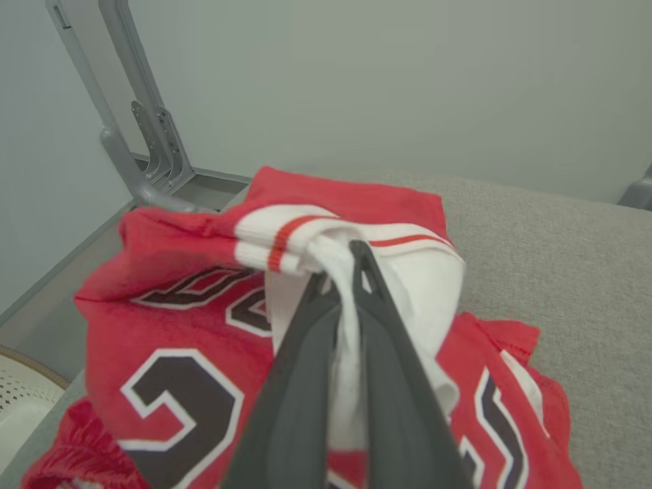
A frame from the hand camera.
**Question:** How far is the surface at 404,149 located from the surface at 572,62?
a. 14 centimeters
b. 29 centimeters
**Answer:** b

**Question:** Where along the depth axis is the surface at 417,83, counting from the camera?
a. 54 centimeters
b. 77 centimeters
**Answer:** a

**Question:** What's farther from the viewpoint: the surface at 404,149 or the surface at 572,62?
a. the surface at 404,149
b. the surface at 572,62
**Answer:** a

**Question:** From this vantage point, how far off is the surface at 644,28?
a. 23 centimeters
b. 38 centimeters
**Answer:** b

